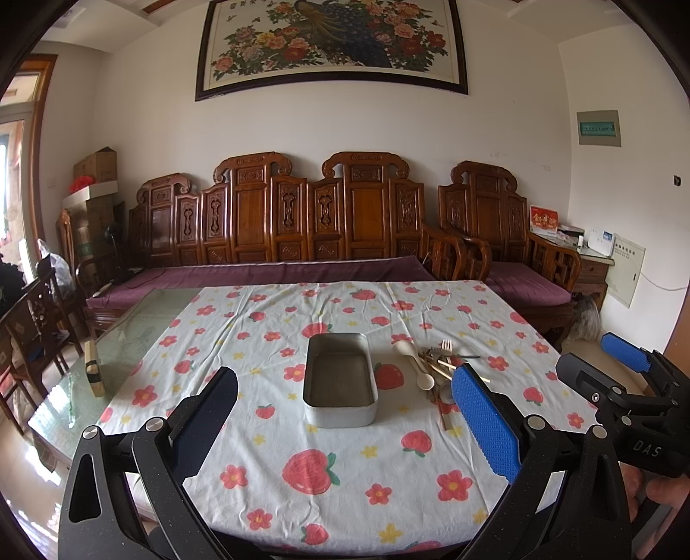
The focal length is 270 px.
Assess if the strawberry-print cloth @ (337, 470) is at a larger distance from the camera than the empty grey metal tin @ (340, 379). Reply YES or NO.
NO
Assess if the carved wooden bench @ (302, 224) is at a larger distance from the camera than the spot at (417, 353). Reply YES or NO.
YES
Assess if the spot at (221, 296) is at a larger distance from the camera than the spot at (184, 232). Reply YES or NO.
NO
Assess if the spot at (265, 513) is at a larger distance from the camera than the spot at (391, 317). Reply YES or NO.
NO
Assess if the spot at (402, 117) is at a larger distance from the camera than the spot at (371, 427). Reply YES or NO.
YES
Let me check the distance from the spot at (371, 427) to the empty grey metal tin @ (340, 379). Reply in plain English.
Measured point to point, the spot at (371, 427) and the empty grey metal tin @ (340, 379) are 0.132 m apart.
